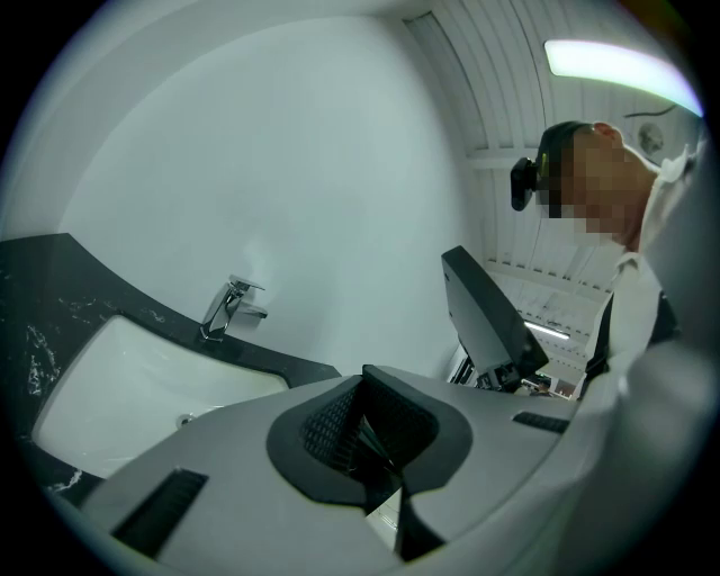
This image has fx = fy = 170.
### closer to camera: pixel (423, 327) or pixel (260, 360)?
Pixel (260, 360).

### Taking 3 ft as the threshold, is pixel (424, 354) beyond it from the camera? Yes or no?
Yes.

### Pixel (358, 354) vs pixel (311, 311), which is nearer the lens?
Pixel (311, 311).

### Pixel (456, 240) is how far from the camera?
4.2 ft.

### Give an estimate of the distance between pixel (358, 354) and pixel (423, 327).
2.2 ft.

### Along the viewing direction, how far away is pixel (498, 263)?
7.3 ft.

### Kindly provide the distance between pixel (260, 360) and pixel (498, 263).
10.1 ft.

